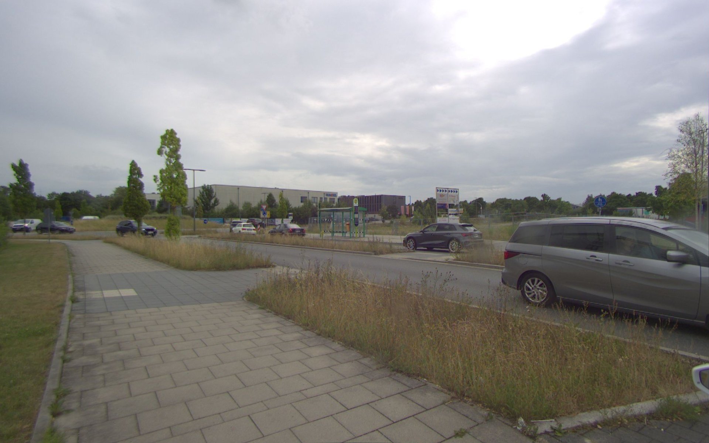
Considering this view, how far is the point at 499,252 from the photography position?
723 cm

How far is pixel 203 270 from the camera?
37.3ft

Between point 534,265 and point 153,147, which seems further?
point 153,147

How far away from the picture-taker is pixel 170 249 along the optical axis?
1421 centimetres

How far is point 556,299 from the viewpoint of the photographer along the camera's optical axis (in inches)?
274

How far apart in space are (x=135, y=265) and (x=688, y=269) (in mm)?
14032

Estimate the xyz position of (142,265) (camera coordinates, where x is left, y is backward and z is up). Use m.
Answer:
(6.98, -12.03, -1.41)

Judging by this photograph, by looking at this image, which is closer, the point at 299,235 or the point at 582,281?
the point at 582,281

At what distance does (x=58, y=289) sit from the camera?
7.41 m

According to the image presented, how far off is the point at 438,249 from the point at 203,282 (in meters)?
11.0

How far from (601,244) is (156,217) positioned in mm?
57011

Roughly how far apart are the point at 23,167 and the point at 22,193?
2.45 metres

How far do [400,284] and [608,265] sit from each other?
3.50 meters

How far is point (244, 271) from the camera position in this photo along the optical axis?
36.2 feet

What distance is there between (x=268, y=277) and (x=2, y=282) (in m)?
5.91

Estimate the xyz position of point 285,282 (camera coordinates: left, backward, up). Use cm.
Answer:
(156, -818, -132)

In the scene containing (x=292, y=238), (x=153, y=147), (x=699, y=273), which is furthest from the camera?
(x=292, y=238)

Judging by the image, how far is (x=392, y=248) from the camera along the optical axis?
16.8 meters

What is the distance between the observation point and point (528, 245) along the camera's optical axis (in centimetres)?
685

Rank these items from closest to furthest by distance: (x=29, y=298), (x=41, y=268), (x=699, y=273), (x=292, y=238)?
(x=699, y=273), (x=29, y=298), (x=41, y=268), (x=292, y=238)

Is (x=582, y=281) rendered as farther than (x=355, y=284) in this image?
No

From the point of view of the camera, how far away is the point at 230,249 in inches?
523

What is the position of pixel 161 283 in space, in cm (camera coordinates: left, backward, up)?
(461, -871, -143)
